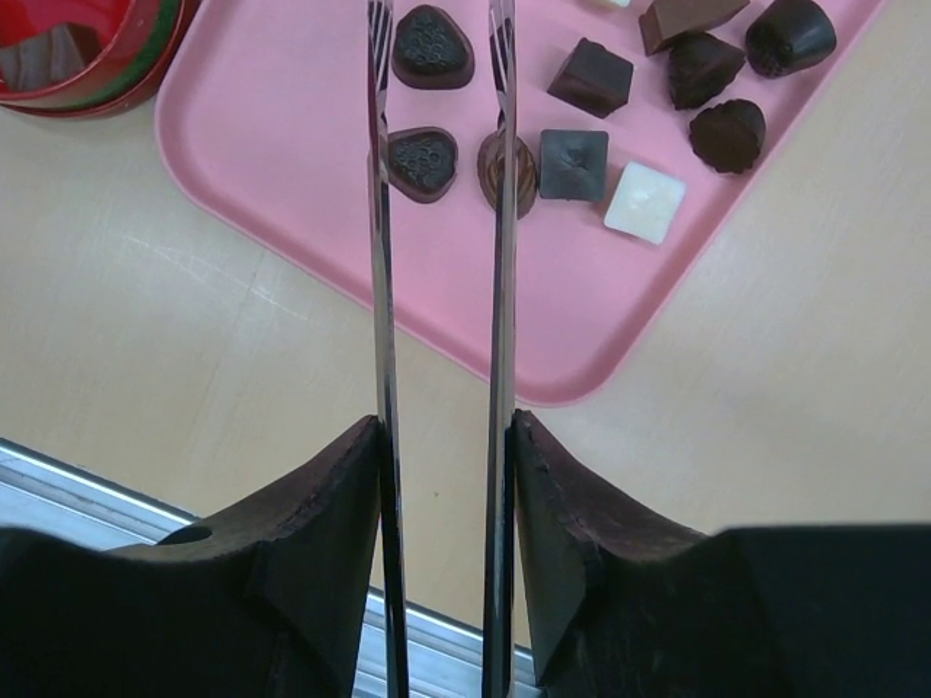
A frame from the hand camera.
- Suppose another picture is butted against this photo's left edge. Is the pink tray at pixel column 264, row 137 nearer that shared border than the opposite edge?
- Yes
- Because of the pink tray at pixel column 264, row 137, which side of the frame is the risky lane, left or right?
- Left
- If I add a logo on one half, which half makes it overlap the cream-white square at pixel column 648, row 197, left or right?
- Right
